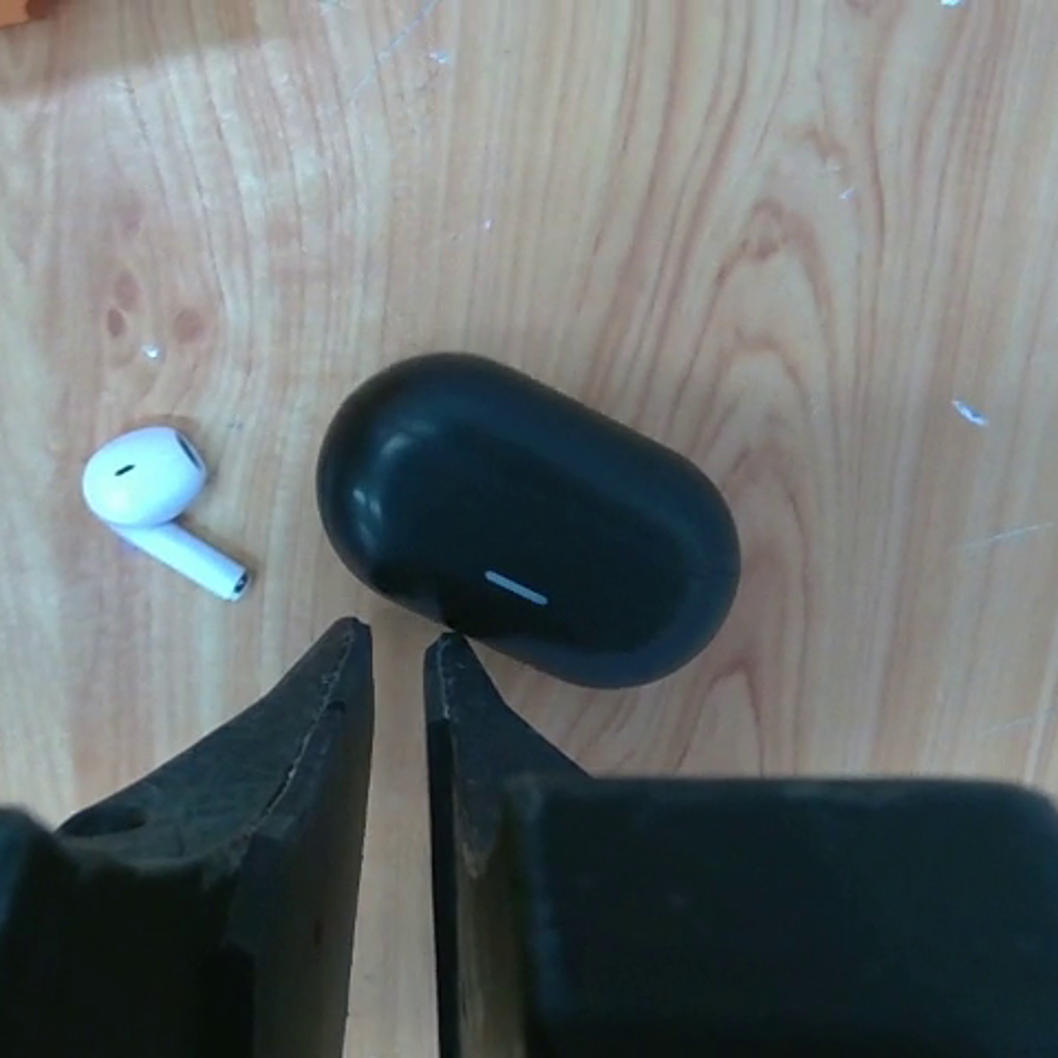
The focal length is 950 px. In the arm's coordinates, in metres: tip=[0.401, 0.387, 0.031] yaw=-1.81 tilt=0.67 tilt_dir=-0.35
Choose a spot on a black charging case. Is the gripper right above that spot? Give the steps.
Black charging case: pixel (516, 516)
Spot straight below the gripper: (393, 613)
Offset right in the image ≈ 0.016 m
Offset up in the image ≈ 0.022 m
Image right, in the arm's axes = (cos(yaw), sin(yaw)) = (cos(-1.81), sin(-1.81)) = (-0.237, -0.972)
Image up, in the arm's axes = (-sin(yaw), cos(yaw)) = (0.972, -0.237)
Move = offset right × image right + offset up × image up = 0.016 × (-0.237, -0.972) + 0.022 × (0.972, -0.237) = (0.018, -0.021) m
New position = tip + move = (0.401, 0.387) + (0.018, -0.021) = (0.419, 0.366) m
Length of the move = √(0.018² + (-0.021)²) = 0.028 m
Lined up (within 0.02 m)? 0.028 ≥ 0.02, so no
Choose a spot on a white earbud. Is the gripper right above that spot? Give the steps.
White earbud: pixel (142, 483)
Spot straight below the gripper: (393, 613)
Offset right in the image ≈ -0.039 m
Offset up in the image ≈ 0.024 m
Image right, in the arm's axes = (cos(yaw), sin(yaw)) = (cos(-1.81), sin(-1.81)) = (-0.237, -0.972)
Image up, in the arm's axes = (-sin(yaw), cos(yaw)) = (0.972, -0.237)
Move = offset right × image right + offset up × image up = -0.039 × (-0.237, -0.972) + 0.024 × (0.972, -0.237) = (0.033, 0.032) m
New position = tip + move = (0.401, 0.387) + (0.033, 0.032) = (0.434, 0.419) m
Length of the move = √(0.033² + 0.032²) = 0.046 m
Lined up (within 0.02 m)? 0.046 ≥ 0.02, so no
